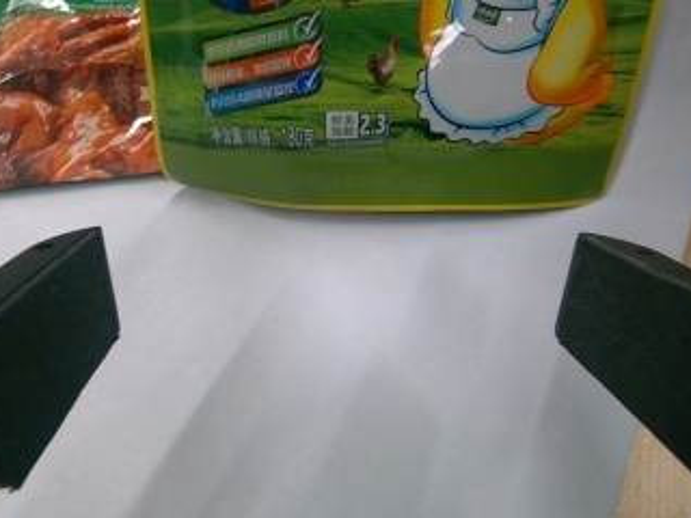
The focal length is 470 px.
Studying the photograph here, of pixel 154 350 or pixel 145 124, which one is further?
pixel 145 124

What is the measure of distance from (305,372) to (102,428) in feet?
0.19

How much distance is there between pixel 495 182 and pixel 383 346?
2.67 inches

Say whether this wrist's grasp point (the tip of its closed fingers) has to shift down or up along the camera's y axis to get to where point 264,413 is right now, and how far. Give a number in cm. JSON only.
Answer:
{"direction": "down", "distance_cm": 4.0}

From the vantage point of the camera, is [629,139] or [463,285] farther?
[629,139]

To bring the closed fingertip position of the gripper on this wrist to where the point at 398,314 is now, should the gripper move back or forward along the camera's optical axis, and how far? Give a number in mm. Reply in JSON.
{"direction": "forward", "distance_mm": 33}

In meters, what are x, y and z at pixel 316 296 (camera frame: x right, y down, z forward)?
(-0.009, 0.012, 0.147)

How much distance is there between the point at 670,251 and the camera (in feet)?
0.53

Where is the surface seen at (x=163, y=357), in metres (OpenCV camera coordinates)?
(-0.054, 0.029, 0.134)

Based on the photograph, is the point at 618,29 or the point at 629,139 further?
the point at 629,139

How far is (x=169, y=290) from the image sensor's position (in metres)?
0.15

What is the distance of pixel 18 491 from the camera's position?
0.11 meters

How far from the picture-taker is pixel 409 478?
12.0 cm

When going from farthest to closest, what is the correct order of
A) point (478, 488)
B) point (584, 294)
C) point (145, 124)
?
point (145, 124), point (478, 488), point (584, 294)

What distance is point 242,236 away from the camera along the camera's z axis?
15.8cm

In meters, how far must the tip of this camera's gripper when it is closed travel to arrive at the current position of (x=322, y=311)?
0.04

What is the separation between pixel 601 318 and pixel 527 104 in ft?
0.30

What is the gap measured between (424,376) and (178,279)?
0.08 m

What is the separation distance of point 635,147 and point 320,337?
0.469 feet

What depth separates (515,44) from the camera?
0.15 m

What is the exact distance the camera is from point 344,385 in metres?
0.13

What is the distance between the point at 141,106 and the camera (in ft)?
0.58

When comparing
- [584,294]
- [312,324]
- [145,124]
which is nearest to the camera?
[584,294]

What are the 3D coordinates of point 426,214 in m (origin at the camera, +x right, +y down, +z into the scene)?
(0.028, -0.015, 0.166)

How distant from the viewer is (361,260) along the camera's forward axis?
155 mm

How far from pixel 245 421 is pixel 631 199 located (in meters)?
0.15

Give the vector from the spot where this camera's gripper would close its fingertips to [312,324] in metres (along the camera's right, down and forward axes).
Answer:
(-0.010, 0.018, 0.030)
